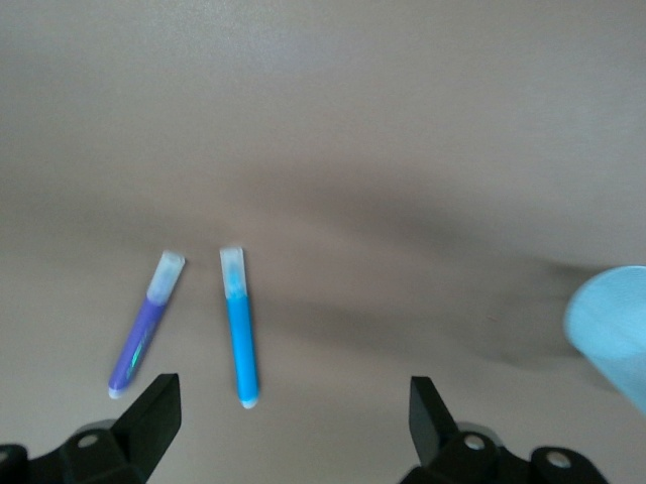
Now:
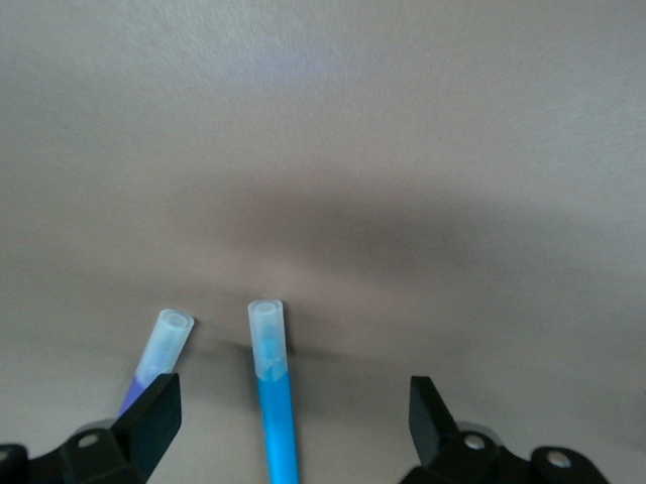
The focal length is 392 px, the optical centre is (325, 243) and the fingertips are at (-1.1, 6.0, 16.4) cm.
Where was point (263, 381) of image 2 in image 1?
[230, 299]
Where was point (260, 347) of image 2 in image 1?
[227, 279]
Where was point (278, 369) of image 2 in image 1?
[239, 292]
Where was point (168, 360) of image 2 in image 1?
[167, 285]
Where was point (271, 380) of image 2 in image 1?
[235, 299]
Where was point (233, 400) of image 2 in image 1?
[214, 311]
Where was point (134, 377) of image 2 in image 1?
[145, 296]
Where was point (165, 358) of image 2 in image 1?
[165, 283]
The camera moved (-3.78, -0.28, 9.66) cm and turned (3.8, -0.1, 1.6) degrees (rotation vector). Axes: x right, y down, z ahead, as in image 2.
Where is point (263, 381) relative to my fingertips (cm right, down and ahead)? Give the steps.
Match in image 1: (230, 299)
Lens distortion: small
Without the rotation = (230, 299) rotated by (-3.8, 0.1, -1.6) degrees = (232, 328)
Shift in y = 328 - 381 = -53 px
Pixels from centre = 328 - 243 = 85 px
Depth = (focal length * move down - pixels from centre * move ahead) / shift = (392 * (-0.28) - 85 * 9.66) / (-53) = (-109.76 - 821.1) / (-53) = -930.86 / (-53) = 17.6 cm
Right of the camera = (x - centre x) * depth / focal length = (263 - 325) * 17.6 / 392 = -2.8 cm
Down from the camera = (y - centre y) * depth / focal length = (381 - 243) * 17.6 / 392 = 6.2 cm
From the fingertips = (right, down, depth) - fingertips = (-2.8, 6.2, 17.6) - (-1.1, 6.0, 16.4) = (-1.7, 0.2, 1.2) cm
Would closing now pinch that exact spot? maybe
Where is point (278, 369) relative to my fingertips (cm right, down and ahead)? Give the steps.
Match in image 1: (239, 292)
Lens distortion: small
Without the rotation = (239, 292) rotated by (-3.8, 0.1, -1.6) degrees = (241, 321)
Shift in y = 321 - 369 = -48 px
Pixels from centre = 321 - 243 = 78 px
Depth = (focal length * move down - pixels from centre * move ahead) / shift = (392 * (-0.28) - 78 * 9.66) / (-48) = (-109.76 - 753.48) / (-48) = -863.24 / (-48) = 18.0 cm
Right of the camera = (x - centre x) * depth / focal length = (278 - 325) * 18.0 / 392 = -2.2 cm
Down from the camera = (y - centre y) * depth / focal length = (369 - 243) * 18.0 / 392 = 5.8 cm
From the fingertips = (right, down, depth) - fingertips = (-2.2, 5.8, 18.0) - (-1.1, 6.0, 16.4) = (-1.1, -0.2, 1.6) cm
Would closing now pinch that exact spot? no
